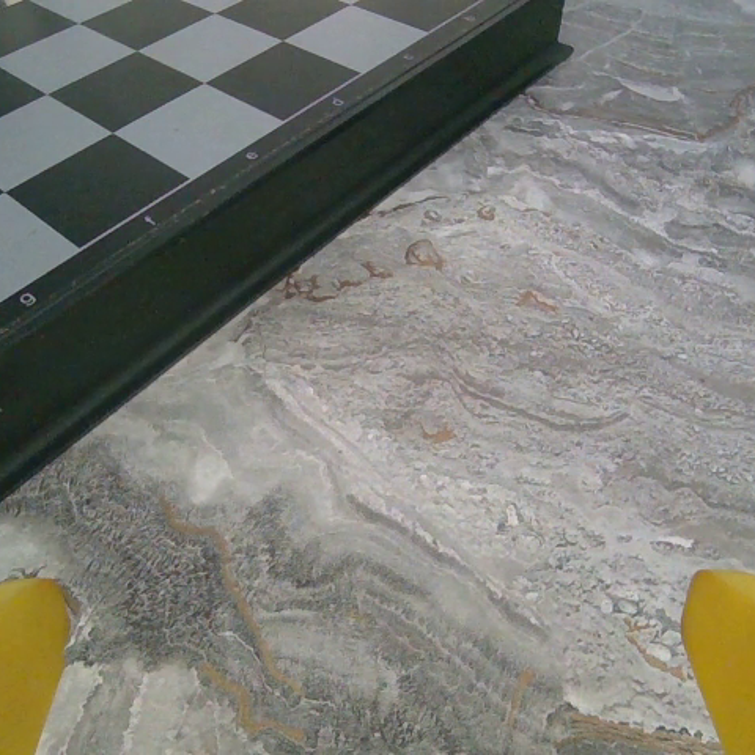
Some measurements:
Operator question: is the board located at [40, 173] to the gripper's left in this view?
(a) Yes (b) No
(a)
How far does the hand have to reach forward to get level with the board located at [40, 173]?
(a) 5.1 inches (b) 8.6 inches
(a)
